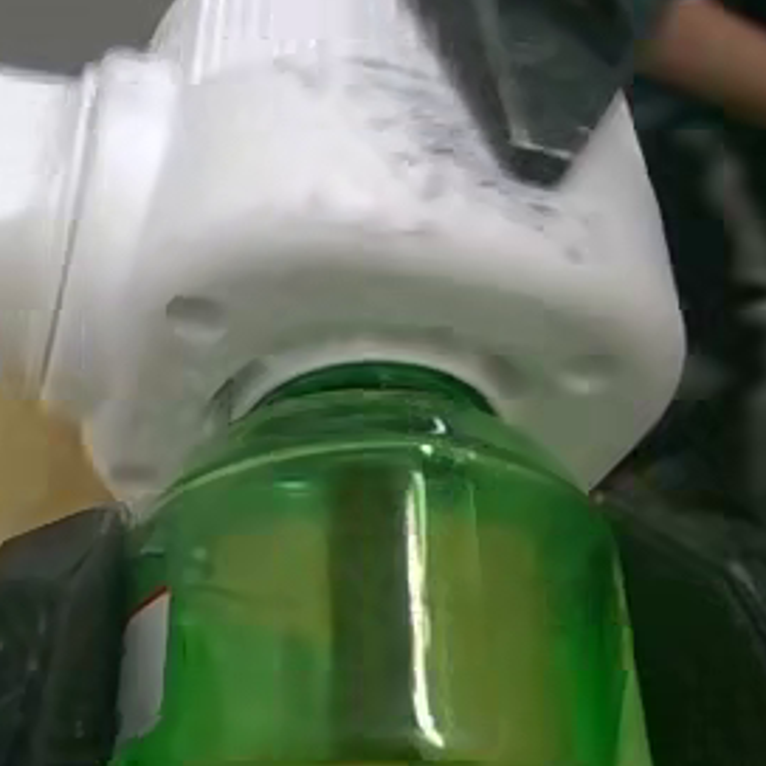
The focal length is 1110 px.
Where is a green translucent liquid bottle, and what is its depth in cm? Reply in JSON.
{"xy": [381, 711], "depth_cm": 7.1}
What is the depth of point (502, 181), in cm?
9.0
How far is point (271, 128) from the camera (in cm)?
8.9
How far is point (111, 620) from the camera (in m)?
0.083
